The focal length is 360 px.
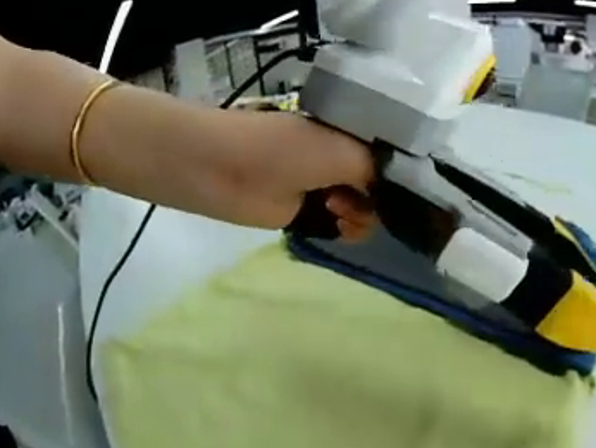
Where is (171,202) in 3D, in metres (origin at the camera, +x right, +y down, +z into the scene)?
(-0.064, -0.014, 0.177)

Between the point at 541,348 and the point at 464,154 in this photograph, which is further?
the point at 464,154

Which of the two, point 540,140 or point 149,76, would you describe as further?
point 149,76

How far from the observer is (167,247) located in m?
0.500

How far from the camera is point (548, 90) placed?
1.515 m

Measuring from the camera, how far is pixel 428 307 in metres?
0.250

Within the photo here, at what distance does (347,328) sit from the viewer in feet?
0.841

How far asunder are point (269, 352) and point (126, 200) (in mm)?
789

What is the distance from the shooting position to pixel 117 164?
0.164 meters

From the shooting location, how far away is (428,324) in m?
0.237

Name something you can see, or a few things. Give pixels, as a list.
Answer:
- black cable (124, 255)

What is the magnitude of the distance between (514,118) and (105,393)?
104.1 cm

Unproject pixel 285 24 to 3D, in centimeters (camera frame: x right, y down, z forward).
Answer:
(-46.0, -332.1, 547.3)

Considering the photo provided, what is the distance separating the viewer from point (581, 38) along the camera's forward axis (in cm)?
321.1

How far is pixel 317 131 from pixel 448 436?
16.5 cm

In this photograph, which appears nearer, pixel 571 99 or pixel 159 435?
pixel 159 435

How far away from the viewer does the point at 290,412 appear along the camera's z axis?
201 mm

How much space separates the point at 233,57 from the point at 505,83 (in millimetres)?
4884
